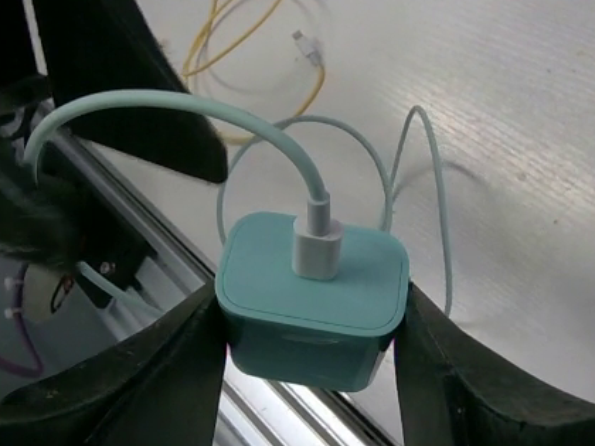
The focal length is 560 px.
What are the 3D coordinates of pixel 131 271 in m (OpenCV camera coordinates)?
(-0.137, 0.040, 0.467)

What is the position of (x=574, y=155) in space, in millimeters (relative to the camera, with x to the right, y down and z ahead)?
(156, -38, 304)

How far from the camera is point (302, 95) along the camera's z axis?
41.6 cm

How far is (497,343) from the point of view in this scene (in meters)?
0.31

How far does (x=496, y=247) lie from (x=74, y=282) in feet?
1.22

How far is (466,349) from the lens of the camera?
9.4cm

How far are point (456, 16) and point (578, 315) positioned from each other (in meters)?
0.20

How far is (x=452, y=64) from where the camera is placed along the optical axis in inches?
13.97

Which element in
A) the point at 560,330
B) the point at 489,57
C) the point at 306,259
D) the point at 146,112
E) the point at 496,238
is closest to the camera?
the point at 306,259

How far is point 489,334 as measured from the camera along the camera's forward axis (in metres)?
0.31

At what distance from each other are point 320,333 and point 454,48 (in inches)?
11.47

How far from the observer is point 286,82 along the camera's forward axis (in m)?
0.43

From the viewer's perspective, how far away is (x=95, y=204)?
503 millimetres

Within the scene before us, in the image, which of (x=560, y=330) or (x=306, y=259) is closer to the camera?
(x=306, y=259)

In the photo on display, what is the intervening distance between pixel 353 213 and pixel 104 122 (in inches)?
8.41

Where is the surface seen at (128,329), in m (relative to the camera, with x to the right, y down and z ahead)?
(-0.138, 0.087, 0.462)

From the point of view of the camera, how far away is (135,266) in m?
0.47

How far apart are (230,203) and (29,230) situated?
1.004ft

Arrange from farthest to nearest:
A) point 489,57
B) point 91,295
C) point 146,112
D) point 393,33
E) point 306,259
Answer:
point 91,295 → point 393,33 → point 489,57 → point 146,112 → point 306,259

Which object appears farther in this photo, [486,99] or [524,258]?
[486,99]

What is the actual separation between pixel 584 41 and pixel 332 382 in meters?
0.28

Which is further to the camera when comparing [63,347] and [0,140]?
[63,347]

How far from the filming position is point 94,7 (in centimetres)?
16.7
